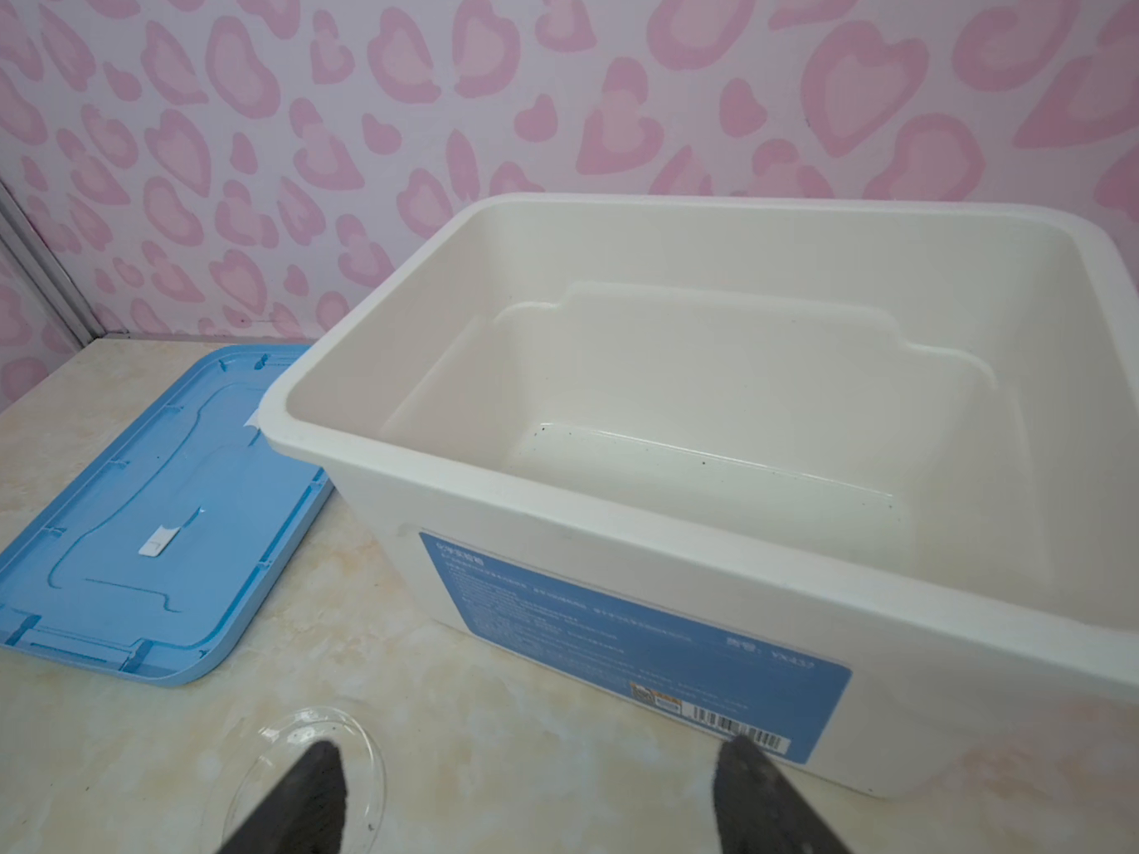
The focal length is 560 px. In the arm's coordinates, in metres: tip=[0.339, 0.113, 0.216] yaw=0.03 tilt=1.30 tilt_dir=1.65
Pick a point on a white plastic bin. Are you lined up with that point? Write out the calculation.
White plastic bin: pixel (790, 461)
Where the gripper would land if lowered vertically: below the image
Gap right in the image: about 0.158 m
Gap up in the image: about 0.243 m
Image right, in the arm's axes = (cos(yaw), sin(yaw)) = (cos(0.03), sin(0.03)) = (1.000, 0.030)
Image up, in the arm's axes = (-sin(yaw), cos(yaw)) = (-0.030, 1.000)
Move = gap right * image right + gap up * image up = 0.158 * (1.000, 0.030) + 0.243 * (-0.030, 1.000) = (0.151, 0.248) m
New position = tip + move = (0.339, 0.113) + (0.151, 0.248) = (0.490, 0.361) m
Distance to move = sqrt(0.151^2 + 0.248^2) = 0.290 m
Lined up (within 0.02 m)? 0.290 >= 0.02, so no
